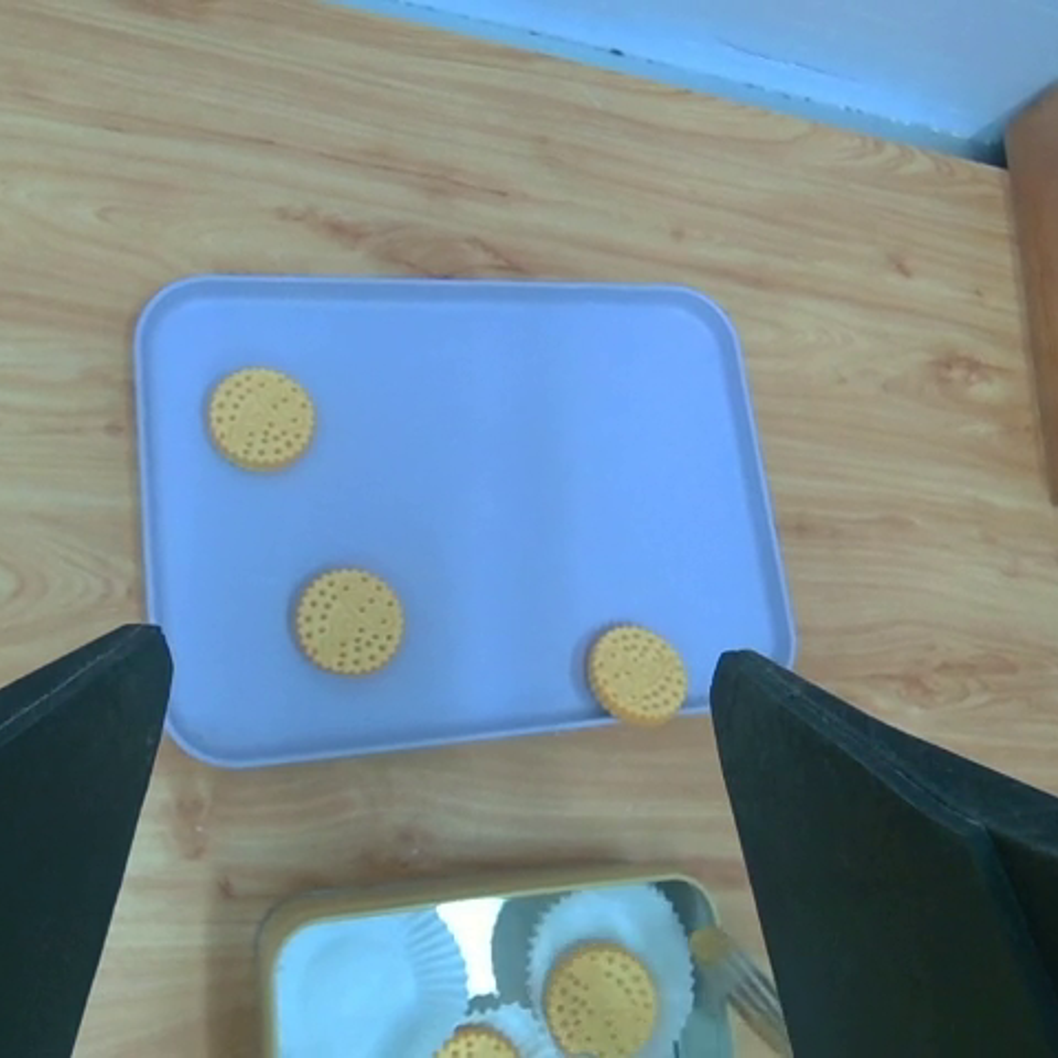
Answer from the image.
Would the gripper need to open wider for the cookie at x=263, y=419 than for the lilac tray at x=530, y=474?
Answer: no
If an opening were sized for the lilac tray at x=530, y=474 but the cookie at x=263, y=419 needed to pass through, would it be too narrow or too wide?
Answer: too wide
